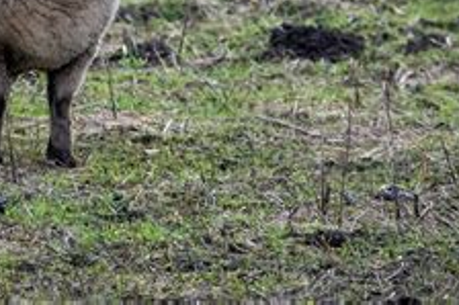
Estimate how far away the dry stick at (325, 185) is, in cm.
1270.3
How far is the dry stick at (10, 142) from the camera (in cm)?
1341.0
